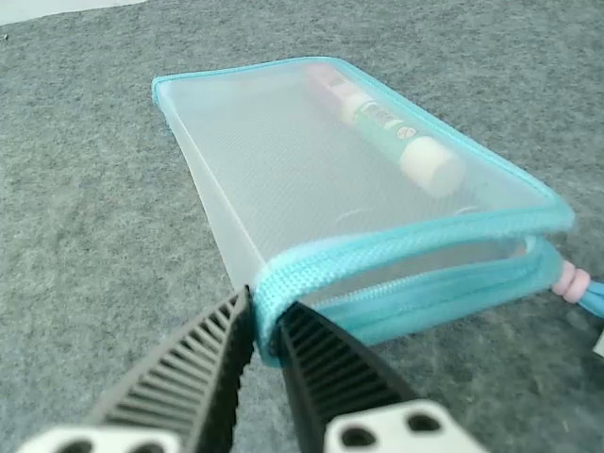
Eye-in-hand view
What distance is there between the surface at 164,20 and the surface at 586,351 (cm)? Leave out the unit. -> 33.8
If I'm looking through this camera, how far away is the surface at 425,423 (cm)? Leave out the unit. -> 7.4
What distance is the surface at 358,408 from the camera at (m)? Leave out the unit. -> 0.083
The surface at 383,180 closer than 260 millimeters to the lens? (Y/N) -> Y
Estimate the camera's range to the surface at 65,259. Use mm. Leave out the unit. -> 218
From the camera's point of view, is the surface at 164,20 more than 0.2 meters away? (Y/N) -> Y
